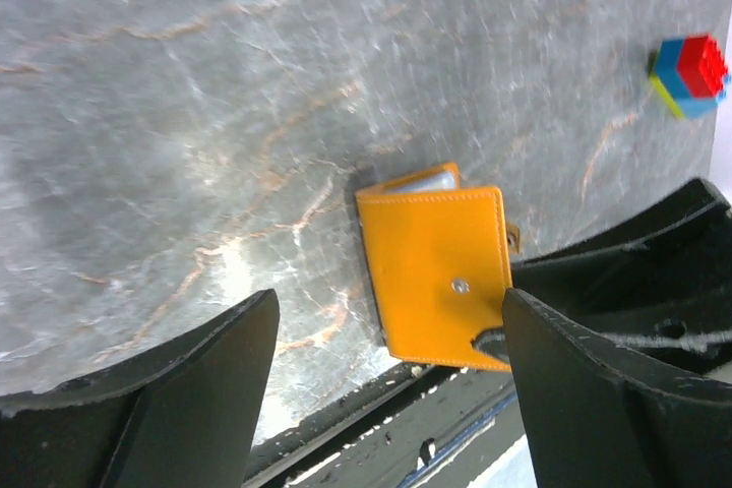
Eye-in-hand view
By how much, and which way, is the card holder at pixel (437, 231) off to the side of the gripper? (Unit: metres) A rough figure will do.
Close to 0.02 m right.
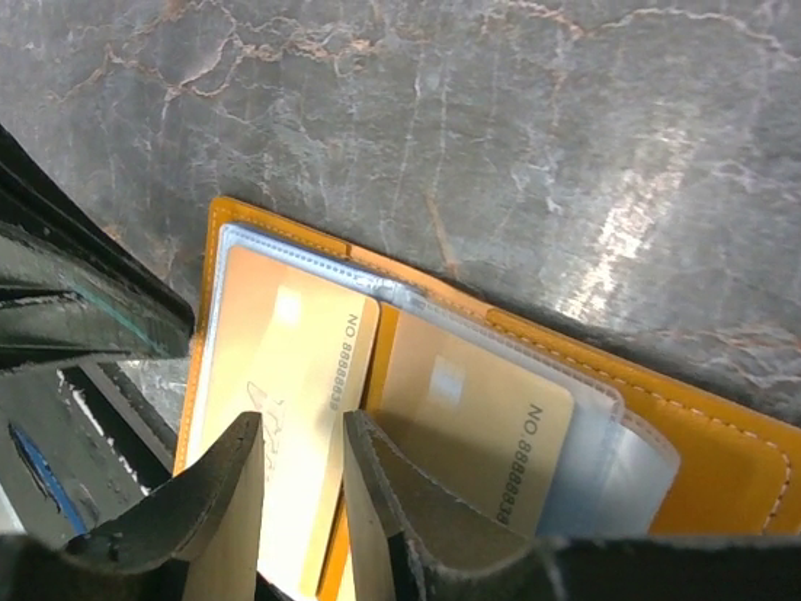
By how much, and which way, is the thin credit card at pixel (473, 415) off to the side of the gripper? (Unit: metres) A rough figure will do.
Close to 0.03 m right.
